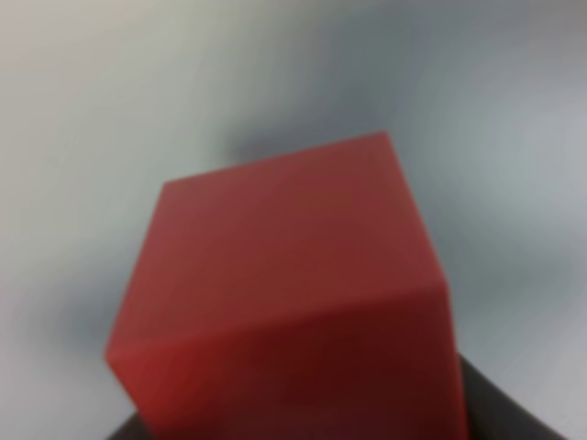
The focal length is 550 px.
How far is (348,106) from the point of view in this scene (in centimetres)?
13.1

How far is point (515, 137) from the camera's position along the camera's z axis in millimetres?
144

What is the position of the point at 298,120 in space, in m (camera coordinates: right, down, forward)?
(0.002, -0.024, 0.131)

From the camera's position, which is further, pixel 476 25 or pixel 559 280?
pixel 559 280

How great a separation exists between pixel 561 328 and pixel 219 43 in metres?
0.14

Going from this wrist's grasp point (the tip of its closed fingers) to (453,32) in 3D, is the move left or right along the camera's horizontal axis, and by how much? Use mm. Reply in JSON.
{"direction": "right", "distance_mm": 32}

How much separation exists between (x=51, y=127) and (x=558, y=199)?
13.2 centimetres

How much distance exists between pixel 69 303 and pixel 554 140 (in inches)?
5.22

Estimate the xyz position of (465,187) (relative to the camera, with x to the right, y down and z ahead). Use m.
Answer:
(0.046, -0.010, 0.148)

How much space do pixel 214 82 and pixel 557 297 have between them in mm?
125

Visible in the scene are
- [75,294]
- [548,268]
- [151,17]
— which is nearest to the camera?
[151,17]

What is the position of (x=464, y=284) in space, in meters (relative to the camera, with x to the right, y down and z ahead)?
(0.051, 0.018, 0.164)

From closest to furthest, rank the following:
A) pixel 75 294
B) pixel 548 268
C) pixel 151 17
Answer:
pixel 151 17 → pixel 75 294 → pixel 548 268

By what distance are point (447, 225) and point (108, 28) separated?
9.8 centimetres

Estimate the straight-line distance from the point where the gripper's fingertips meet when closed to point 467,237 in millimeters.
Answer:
64

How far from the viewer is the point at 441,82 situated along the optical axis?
0.13 meters

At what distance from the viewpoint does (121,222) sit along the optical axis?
0.13m

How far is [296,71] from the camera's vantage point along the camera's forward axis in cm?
12.5

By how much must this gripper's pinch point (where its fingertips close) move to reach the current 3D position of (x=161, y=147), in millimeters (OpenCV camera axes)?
(-34, -48, 8)

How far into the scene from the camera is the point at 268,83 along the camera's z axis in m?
0.12

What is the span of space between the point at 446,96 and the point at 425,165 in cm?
1.8

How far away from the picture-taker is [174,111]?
12.4 cm

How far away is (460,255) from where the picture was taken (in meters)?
0.16

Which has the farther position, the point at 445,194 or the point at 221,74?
the point at 445,194

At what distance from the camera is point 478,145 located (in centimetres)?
14.3

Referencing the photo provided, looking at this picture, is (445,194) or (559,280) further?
(559,280)
